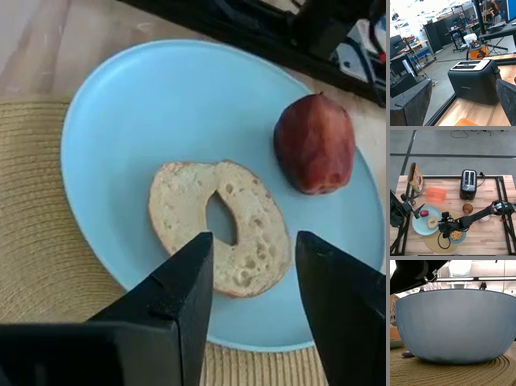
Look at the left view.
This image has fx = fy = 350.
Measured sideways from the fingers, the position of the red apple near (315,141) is 5.5 centimetres right.
